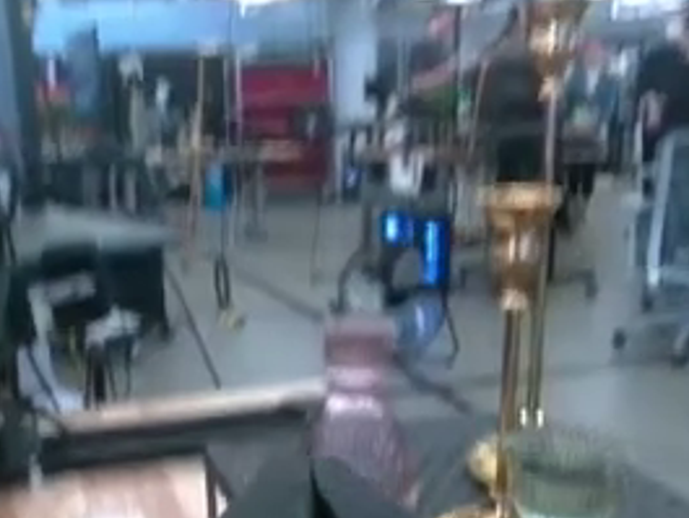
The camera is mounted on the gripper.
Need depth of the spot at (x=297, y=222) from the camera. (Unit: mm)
4967 millimetres
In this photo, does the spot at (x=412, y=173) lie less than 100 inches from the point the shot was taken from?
no
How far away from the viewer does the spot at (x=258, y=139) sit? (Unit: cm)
485.1 centimetres
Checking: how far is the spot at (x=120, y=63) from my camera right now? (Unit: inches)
180.8 inches
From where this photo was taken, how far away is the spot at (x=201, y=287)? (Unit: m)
4.752 metres
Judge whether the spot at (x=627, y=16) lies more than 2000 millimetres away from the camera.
yes
